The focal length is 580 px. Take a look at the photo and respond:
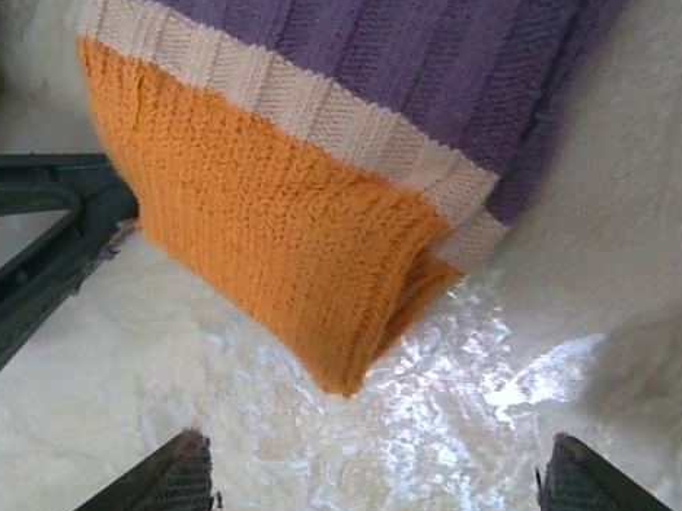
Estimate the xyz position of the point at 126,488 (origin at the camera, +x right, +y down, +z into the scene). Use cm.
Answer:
(-2.8, 3.0, 7.4)

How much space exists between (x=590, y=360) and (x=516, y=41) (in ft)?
0.185

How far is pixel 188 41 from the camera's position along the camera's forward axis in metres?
0.107

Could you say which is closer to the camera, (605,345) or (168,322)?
(605,345)

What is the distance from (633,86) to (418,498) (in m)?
0.097

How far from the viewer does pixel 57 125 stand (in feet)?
0.517

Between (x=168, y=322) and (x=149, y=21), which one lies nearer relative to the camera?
(x=149, y=21)

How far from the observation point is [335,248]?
10.2cm

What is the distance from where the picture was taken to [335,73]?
0.096 meters

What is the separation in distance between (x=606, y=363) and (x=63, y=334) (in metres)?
0.160

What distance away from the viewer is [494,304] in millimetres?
107

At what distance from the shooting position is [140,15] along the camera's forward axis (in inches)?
4.34

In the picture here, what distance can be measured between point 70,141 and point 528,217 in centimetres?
12.1

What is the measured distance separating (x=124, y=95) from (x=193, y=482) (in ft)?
0.245

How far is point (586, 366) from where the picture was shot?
10.1 cm

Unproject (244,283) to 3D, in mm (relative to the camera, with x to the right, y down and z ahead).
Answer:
(-20, 6, 119)

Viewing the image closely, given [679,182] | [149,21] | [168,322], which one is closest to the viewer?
[679,182]

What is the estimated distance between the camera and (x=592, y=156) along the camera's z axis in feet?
0.300

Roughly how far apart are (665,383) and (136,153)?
0.110 meters

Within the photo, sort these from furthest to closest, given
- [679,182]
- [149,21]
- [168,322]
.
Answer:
[168,322]
[149,21]
[679,182]

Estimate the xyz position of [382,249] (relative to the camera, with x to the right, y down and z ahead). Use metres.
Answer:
(0.007, -0.001, 0.098)

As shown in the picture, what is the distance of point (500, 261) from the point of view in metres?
0.104
